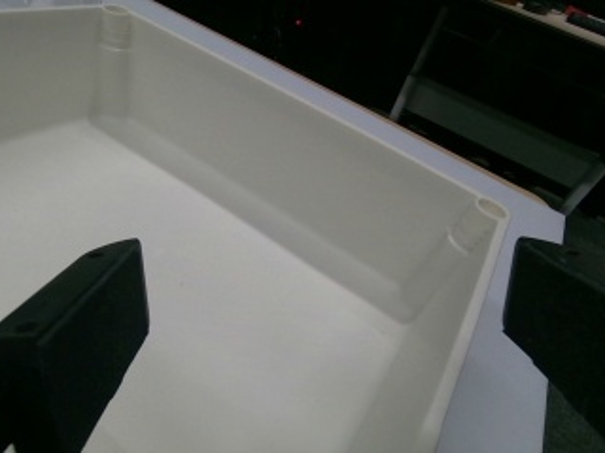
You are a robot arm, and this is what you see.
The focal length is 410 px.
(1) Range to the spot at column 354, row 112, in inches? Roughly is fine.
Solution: Its depth is about 19 in.
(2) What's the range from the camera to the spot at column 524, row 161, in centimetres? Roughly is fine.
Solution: Close to 181 cm.
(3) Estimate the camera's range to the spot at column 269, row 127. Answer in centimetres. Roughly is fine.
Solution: About 27 cm from the camera.
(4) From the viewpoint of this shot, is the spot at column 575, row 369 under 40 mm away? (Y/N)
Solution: N
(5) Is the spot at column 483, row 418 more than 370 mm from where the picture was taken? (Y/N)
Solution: N
